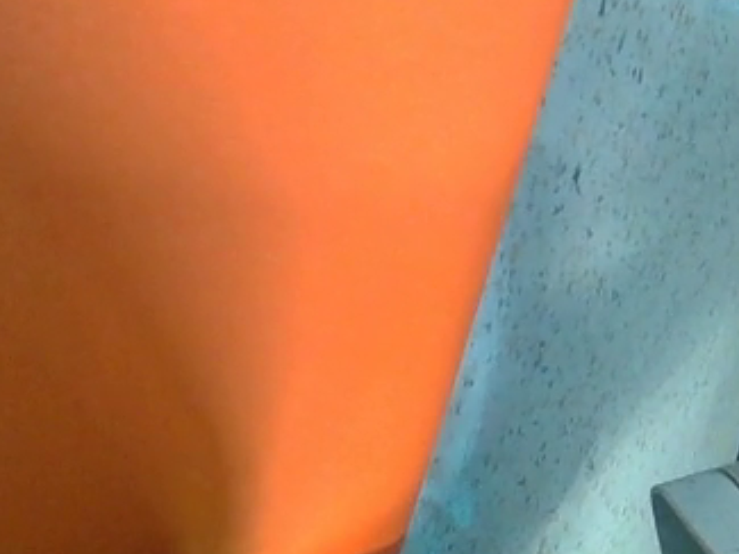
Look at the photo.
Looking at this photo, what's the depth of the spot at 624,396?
The spot at 624,396 sits about 0.262 m away.
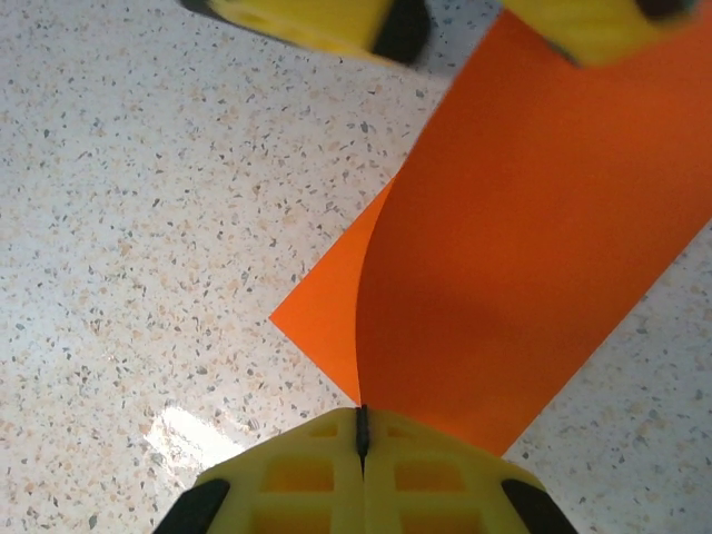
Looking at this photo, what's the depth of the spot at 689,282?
The spot at 689,282 sits about 0.151 m away.
